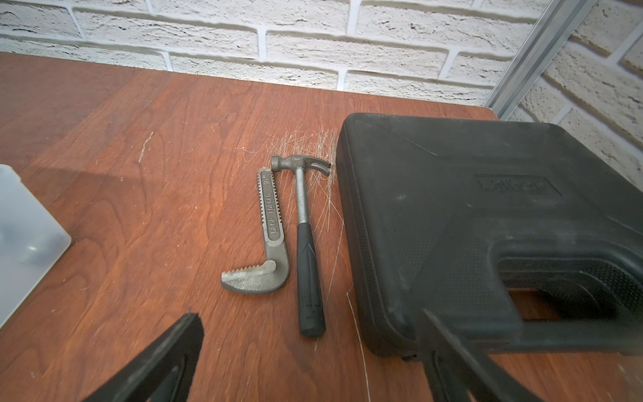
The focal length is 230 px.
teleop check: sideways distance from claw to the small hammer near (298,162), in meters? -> 0.016 meters to the left
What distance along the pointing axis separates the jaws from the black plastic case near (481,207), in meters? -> Approximately 0.074 meters
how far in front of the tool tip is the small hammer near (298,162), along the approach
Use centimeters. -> Approximately 16.6 centimeters
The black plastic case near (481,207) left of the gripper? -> No
